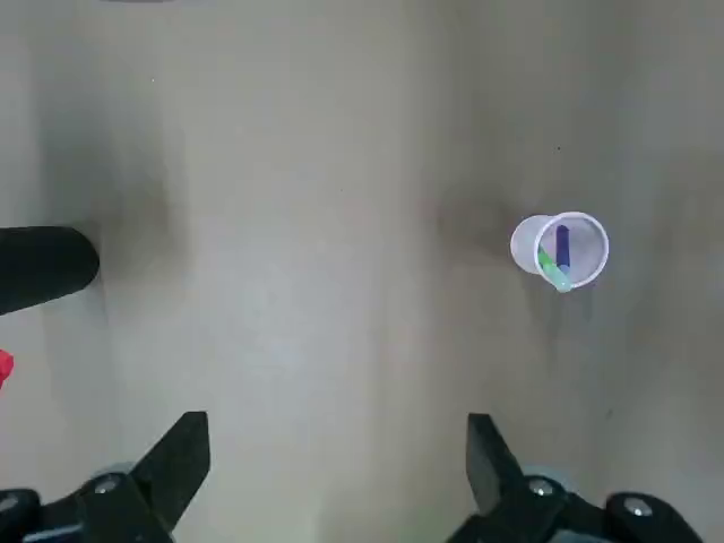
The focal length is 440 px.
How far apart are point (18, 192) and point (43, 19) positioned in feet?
0.748

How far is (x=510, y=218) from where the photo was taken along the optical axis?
60.8 centimetres

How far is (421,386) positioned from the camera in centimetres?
64.3

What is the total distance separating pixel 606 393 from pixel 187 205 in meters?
0.663

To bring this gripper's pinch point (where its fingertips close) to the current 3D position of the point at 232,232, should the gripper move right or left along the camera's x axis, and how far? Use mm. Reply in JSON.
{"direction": "left", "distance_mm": 174}

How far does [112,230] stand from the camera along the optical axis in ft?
1.990

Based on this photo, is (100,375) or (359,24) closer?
(359,24)

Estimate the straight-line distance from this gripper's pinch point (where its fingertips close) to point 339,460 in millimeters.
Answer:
553

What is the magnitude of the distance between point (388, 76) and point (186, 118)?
276 millimetres

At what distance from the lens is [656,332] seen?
0.633 metres

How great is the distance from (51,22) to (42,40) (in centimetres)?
2.6

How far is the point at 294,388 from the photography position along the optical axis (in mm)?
643

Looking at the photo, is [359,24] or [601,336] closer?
[359,24]

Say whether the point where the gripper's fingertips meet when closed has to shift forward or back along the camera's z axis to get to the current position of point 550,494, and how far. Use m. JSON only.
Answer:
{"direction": "back", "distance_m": 0.063}

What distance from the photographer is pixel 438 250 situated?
0.614 m

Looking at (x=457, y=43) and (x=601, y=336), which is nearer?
(x=457, y=43)

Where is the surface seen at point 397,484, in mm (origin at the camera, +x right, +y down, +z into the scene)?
(51, 316, 666)

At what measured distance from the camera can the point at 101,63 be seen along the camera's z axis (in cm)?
57.3

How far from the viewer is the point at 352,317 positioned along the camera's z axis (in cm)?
62.8

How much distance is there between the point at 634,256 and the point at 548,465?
0.335 metres

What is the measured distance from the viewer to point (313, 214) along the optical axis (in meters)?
0.605

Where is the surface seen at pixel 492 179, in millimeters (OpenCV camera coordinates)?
(176, -135, 599)

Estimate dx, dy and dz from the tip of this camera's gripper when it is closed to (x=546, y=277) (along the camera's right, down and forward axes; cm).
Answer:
(22.6, -5.1, 36.4)

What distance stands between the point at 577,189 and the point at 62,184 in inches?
27.86

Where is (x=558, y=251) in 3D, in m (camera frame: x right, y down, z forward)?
(0.263, -0.035, 0.592)
